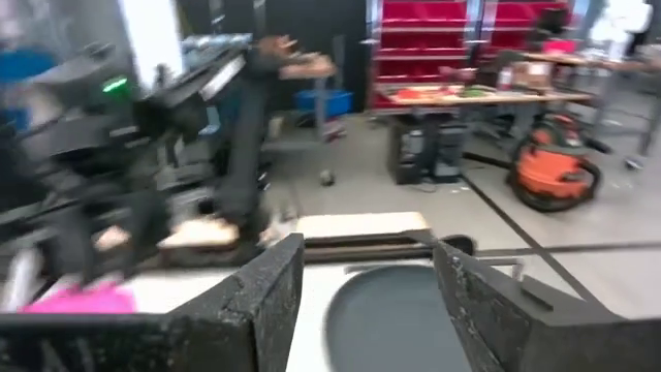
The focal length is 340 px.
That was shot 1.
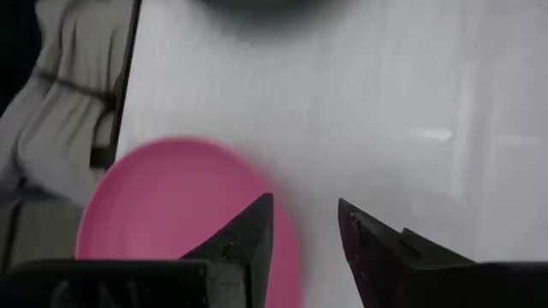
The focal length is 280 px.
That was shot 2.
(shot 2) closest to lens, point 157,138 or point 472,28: point 472,28
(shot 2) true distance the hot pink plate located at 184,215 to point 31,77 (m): 0.4
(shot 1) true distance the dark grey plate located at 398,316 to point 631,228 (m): 2.5
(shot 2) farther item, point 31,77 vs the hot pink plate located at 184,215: point 31,77
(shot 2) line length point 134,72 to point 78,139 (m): 0.3
